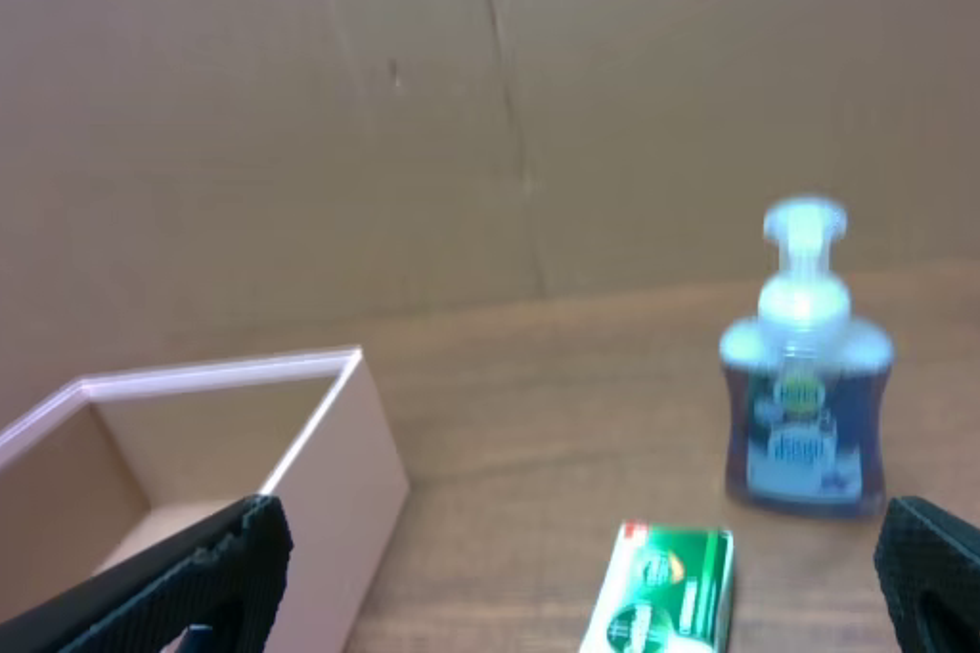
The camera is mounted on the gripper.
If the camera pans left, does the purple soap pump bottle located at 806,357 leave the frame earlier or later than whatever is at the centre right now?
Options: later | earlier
earlier
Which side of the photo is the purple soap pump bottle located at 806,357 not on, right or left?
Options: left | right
left
